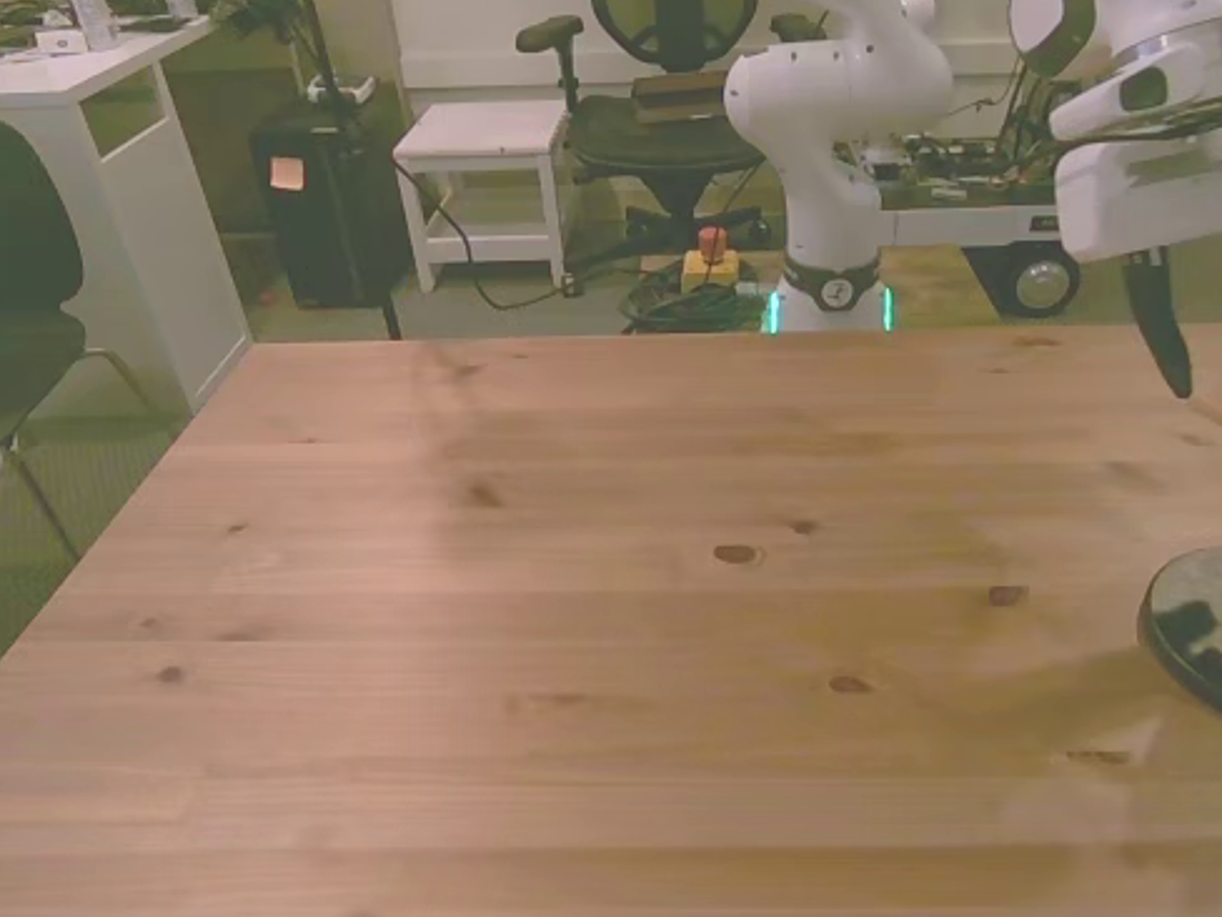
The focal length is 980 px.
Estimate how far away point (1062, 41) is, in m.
0.668
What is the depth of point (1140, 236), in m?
0.609
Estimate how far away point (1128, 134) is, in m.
0.595
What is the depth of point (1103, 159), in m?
0.596
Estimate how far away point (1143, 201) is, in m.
0.608
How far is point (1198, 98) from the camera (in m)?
0.591
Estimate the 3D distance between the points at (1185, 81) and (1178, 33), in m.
0.030
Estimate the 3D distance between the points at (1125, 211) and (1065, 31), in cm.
14.3
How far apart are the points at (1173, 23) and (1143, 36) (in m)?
0.018
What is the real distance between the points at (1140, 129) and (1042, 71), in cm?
13.4
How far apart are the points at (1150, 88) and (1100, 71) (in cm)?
12.5
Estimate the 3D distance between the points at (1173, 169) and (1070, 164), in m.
0.064
